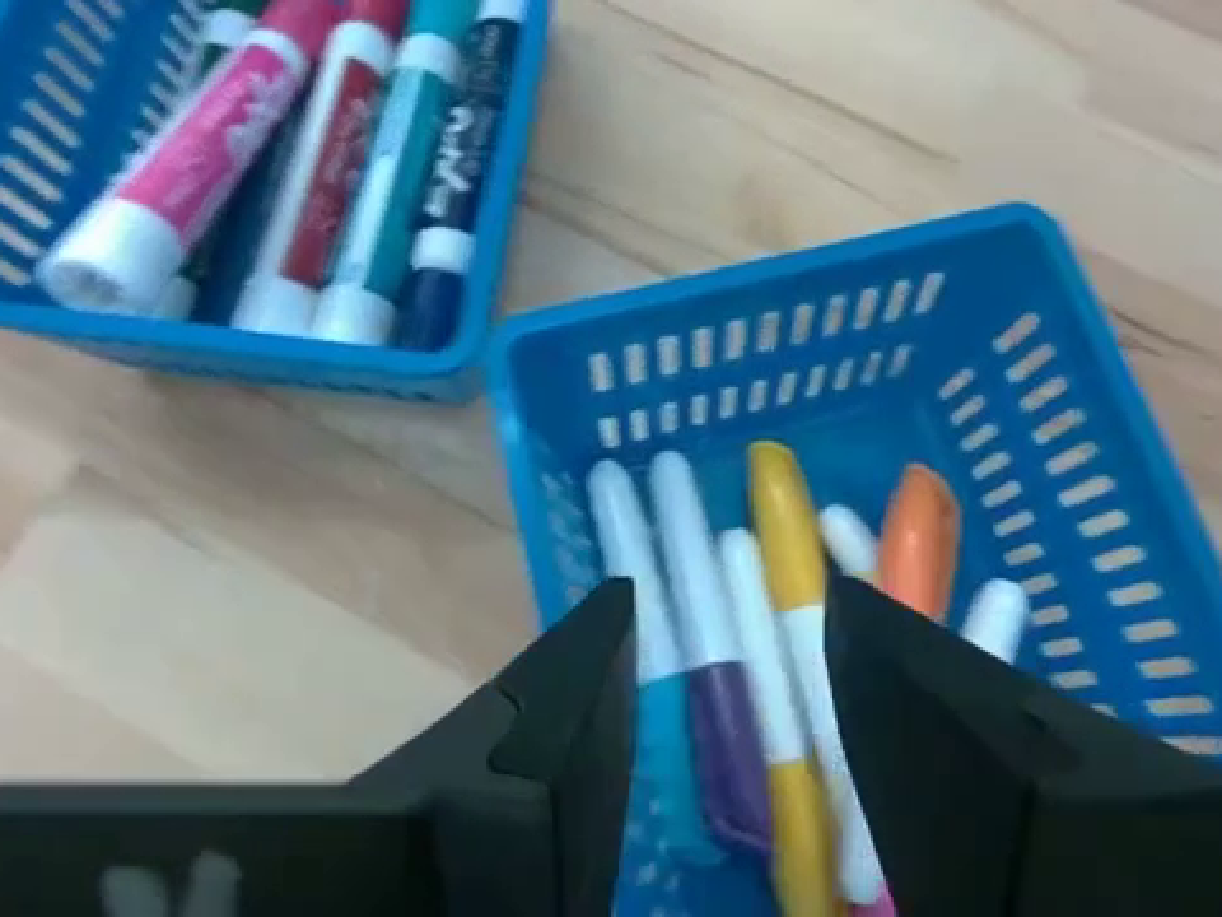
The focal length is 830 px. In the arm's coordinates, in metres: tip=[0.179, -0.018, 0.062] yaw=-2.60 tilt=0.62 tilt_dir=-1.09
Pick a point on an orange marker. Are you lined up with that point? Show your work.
Orange marker: pixel (922, 513)
Where the gripper would land if lowered straight down: (689, 636)
Gap right in the image ≈ 0.050 m
Gap up in the image ≈ 0.025 m
Image right, in the arm's axes = (cos(yaw), sin(yaw)) = (cos(-2.60), sin(-2.60)) = (-0.857, -0.516)
Image up, in the arm's axes = (-sin(yaw), cos(yaw)) = (0.516, -0.857)
Move = gap right * image right + gap up * image up = 0.050 * (-0.857, -0.516) + 0.025 * (0.516, -0.857) = (-0.030, -0.047) m
New position = tip + move = (0.179, -0.018) + (-0.030, -0.047) = (0.149, -0.065) m
Distance to move = sqrt((-0.030)^2 + (-0.047)^2) = 0.056 m
Lined up (within 0.02 m)? 0.056 >= 0.02, so no
